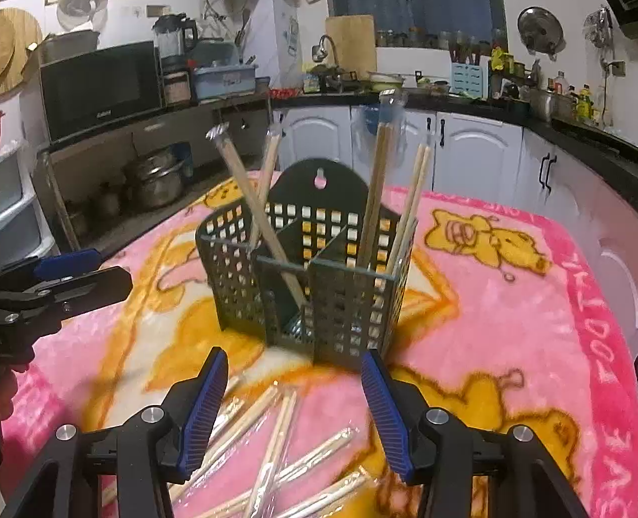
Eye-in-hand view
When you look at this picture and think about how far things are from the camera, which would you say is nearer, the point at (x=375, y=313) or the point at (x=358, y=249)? point at (x=375, y=313)
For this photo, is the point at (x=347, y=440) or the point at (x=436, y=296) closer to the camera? point at (x=347, y=440)
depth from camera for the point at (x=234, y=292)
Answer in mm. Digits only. 276
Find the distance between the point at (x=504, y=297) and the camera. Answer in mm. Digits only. 325
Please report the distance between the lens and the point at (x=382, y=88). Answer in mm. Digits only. 1496
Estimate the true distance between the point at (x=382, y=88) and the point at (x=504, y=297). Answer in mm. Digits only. 1539
